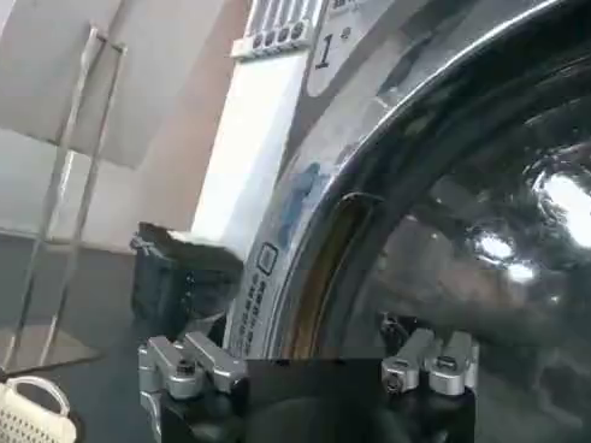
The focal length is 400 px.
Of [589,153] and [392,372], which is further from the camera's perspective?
[589,153]

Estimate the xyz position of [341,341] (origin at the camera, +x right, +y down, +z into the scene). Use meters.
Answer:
(0.035, 0.092, 0.306)

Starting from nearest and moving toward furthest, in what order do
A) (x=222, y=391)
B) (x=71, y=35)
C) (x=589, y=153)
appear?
(x=222, y=391), (x=589, y=153), (x=71, y=35)

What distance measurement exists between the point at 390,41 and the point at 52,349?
54.75 inches

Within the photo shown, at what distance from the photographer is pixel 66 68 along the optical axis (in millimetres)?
1112

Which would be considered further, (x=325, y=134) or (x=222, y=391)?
(x=325, y=134)

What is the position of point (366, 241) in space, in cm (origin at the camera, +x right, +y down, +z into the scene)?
(5.2, 1.5, 29.5)

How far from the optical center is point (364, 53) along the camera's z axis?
1.092 ft

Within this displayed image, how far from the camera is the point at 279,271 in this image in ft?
0.96

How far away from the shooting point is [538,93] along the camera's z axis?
23.2cm

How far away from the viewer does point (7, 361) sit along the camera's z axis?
109.0cm

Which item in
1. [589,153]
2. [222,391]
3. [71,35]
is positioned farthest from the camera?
[71,35]

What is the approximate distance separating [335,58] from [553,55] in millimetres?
186

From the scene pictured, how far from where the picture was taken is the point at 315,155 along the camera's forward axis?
0.30m

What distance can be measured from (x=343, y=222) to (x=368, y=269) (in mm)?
44

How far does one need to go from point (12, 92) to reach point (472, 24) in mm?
1200

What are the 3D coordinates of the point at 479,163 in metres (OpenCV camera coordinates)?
(0.119, -0.038, 0.260)

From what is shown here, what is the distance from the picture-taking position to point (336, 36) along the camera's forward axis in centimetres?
36.6

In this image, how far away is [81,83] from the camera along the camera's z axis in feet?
3.73

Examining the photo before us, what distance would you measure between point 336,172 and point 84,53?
1.15 meters

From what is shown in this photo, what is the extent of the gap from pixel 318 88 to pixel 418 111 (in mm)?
145

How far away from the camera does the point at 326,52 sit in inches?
14.68
